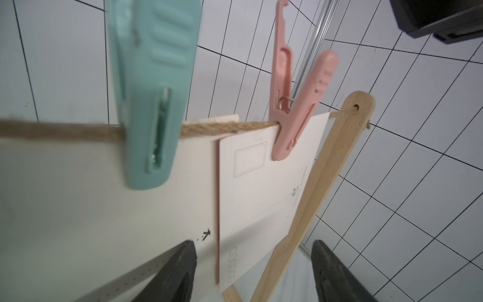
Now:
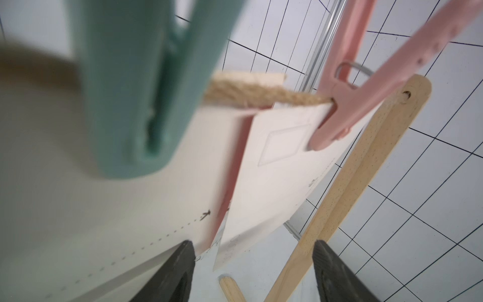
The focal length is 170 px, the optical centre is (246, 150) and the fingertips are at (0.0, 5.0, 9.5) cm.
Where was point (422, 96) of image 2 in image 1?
[367, 108]
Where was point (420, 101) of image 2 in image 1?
[366, 112]
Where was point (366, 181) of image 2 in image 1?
[330, 179]
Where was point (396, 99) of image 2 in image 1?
[349, 111]
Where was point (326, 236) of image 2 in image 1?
[302, 227]
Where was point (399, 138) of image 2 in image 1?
[353, 142]
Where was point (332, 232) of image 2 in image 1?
[307, 224]
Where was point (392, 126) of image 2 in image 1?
[347, 132]
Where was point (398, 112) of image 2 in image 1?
[350, 121]
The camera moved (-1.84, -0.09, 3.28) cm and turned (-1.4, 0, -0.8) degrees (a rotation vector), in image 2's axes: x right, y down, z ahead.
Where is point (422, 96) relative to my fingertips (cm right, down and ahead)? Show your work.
Match in image 1: (367, 108)
Lens distortion: small
Corrected for the turn = (367, 108) rotated by (1.4, 0, 0.8) degrees = (368, 105)
Parallax in x = 368 - 422 = -54 px
Pixels from centre = 368 - 246 = 122 px
Depth = (focal length * move right - pixels from centre * move ahead) / parallax = (170 * (-1.84) - 122 * 3.28) / (-54) = (-312.8 - 400.16) / (-54) = -712.96 / (-54) = 13.2 cm
Right of the camera ≈ 13.8 cm
Down from the camera ≈ -4.0 cm
From the fingertips = (right, down, depth) - fingertips = (13.8, -4.0, 13.2) - (0.0, 5.0, 9.5) = (13.8, -9.0, 3.7) cm
If I closed now, would that point be between the fingertips? no
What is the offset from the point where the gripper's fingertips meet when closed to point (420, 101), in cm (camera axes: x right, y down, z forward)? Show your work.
Match in image 1: (366, 112)
Lens distortion: small
Corrected for the turn = (366, 112) rotated by (1.4, 0, 0.8) degrees = (367, 109)
Parallax in x = 367 - 420 = -53 px
Pixels from centre = 367 - 246 = 121 px
Depth = (focal length * move right - pixels from centre * move ahead) / parallax = (170 * (-1.84) - 121 * 3.28) / (-53) = (-312.8 - 396.88) / (-53) = -709.68 / (-53) = 13.4 cm
Right of the camera ≈ 13.8 cm
Down from the camera ≈ -3.7 cm
From the fingertips = (right, down, depth) - fingertips = (13.8, -3.7, 13.4) - (0.0, 5.0, 9.5) = (13.8, -8.7, 3.9) cm
If I closed now, would that point be between the fingertips? no
